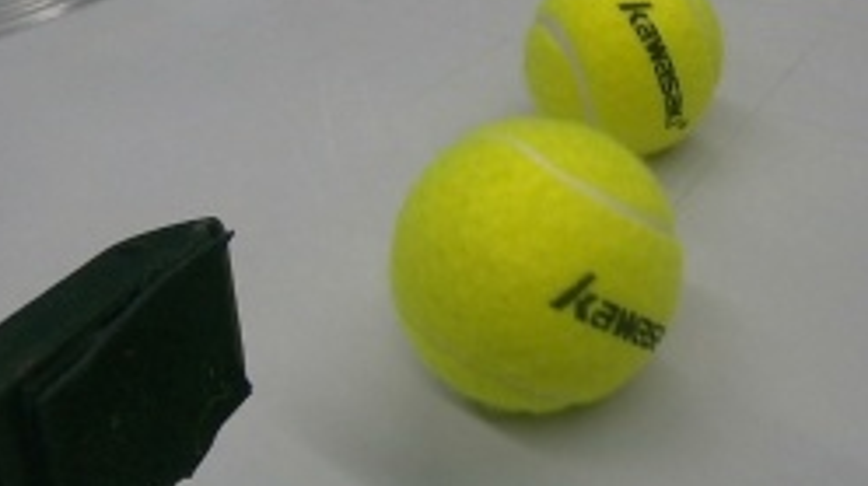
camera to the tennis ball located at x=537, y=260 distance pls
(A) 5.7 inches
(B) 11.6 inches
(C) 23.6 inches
(A) 5.7 inches
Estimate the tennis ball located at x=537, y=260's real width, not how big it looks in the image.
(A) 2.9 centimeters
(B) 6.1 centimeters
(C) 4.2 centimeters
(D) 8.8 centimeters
(B) 6.1 centimeters
